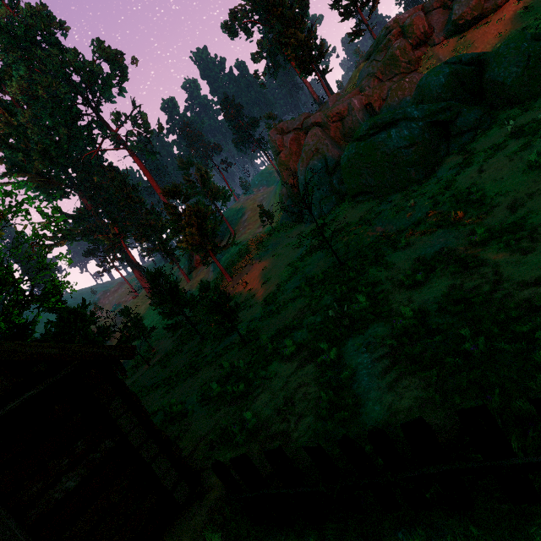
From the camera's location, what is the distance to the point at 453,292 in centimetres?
700

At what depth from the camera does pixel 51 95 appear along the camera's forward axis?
4266cm

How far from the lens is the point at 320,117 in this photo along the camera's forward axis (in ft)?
99.0

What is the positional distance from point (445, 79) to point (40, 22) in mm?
65330

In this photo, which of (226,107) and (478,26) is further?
(226,107)

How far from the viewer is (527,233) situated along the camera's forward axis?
7535mm

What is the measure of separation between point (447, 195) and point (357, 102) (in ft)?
66.2

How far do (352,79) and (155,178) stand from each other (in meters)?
59.4

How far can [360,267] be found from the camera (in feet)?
39.6

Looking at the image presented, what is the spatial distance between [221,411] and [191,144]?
74152mm

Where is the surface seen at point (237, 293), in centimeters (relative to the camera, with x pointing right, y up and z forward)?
(-304, -217, 2528)

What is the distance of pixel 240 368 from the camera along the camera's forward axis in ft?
33.9

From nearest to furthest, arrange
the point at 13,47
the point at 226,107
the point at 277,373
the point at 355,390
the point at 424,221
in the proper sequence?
1. the point at 355,390
2. the point at 277,373
3. the point at 424,221
4. the point at 13,47
5. the point at 226,107

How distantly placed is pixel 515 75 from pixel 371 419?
71.1ft

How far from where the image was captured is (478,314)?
5734 mm

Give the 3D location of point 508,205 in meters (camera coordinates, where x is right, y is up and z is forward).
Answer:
(8.42, 2.29, 9.57)

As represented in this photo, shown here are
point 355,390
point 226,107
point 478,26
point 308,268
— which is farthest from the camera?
point 226,107

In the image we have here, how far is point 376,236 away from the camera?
14.4 metres

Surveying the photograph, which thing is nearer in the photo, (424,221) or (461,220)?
(461,220)

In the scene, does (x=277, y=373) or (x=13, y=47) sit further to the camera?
(x=13, y=47)

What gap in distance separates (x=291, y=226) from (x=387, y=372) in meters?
26.6

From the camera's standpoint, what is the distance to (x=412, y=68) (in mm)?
25703

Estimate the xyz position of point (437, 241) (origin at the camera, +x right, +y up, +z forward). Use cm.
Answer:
(637, 111, 1033)
